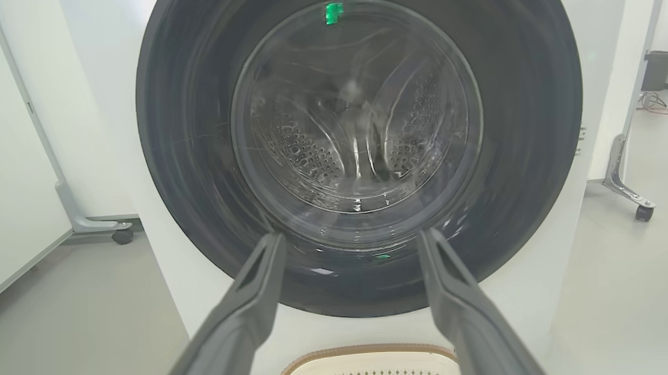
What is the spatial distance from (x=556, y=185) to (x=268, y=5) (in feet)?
1.219

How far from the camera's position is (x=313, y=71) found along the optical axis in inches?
16.34

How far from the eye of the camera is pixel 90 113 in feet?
3.351

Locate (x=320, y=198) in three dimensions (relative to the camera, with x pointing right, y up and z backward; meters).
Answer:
(-0.018, -0.017, -0.499)

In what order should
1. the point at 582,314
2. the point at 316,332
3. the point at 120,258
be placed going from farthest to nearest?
1. the point at 120,258
2. the point at 582,314
3. the point at 316,332

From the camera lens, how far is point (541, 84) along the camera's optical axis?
355 millimetres

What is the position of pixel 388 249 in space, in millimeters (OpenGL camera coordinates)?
(75, -86, -467)

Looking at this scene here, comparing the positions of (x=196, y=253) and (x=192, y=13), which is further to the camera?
(x=196, y=253)

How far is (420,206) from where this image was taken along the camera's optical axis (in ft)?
1.600

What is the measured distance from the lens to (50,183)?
3.553ft

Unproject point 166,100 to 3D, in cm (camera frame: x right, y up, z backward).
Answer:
(-18.1, 9.4, -38.0)

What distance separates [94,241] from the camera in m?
1.221

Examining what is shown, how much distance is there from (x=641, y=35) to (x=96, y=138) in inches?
64.39

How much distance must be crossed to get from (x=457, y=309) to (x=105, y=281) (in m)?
1.178

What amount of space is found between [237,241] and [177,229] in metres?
0.091

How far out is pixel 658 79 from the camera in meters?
2.583

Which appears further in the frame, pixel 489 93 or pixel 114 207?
pixel 114 207

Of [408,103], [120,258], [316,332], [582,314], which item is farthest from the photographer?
[120,258]

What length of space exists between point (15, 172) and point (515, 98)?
1.251m

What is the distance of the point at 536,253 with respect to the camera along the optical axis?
0.480 meters

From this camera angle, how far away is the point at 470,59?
0.371 metres

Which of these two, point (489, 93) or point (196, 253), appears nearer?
point (489, 93)

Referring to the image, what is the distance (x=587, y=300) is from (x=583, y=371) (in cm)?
21.3
